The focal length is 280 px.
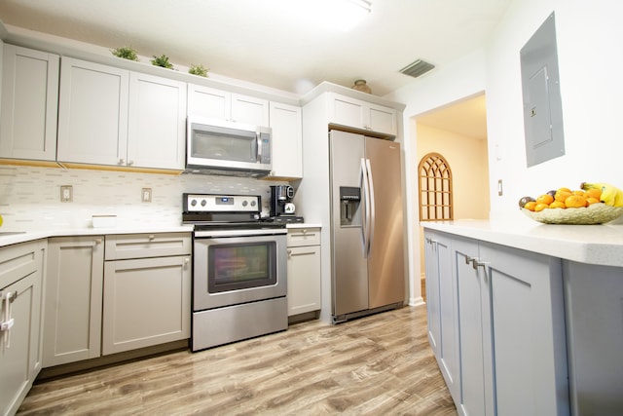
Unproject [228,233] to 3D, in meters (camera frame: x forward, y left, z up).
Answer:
(2.24, 0.66, -0.20)

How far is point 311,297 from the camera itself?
2.70m

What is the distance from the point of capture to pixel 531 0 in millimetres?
1754

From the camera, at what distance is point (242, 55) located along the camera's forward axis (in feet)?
8.64

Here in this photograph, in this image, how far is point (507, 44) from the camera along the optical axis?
2090mm

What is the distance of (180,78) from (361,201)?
1974 mm

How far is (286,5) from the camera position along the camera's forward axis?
2021mm

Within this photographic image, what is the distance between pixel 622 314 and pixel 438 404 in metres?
1.24

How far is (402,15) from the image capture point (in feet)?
7.15

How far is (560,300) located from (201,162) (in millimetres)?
2409

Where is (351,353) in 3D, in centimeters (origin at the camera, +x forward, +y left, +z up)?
(204, -29, -105)

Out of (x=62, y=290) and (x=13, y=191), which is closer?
(x=62, y=290)

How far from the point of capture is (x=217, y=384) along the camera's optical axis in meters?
1.66

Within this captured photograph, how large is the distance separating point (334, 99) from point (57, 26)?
2306 millimetres

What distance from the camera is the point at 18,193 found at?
2.09 meters

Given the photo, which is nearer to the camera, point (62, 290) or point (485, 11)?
point (62, 290)

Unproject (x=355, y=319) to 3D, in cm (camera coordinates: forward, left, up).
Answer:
(276, -43, -109)

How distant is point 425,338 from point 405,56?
2571mm

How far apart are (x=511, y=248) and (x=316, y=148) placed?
228 cm

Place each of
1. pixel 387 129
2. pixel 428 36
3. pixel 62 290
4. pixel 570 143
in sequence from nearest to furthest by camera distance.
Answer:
pixel 570 143 < pixel 62 290 < pixel 428 36 < pixel 387 129

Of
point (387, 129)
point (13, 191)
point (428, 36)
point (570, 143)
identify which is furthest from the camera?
point (387, 129)

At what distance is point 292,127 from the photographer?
3012 millimetres

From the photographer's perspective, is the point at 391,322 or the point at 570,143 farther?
the point at 391,322
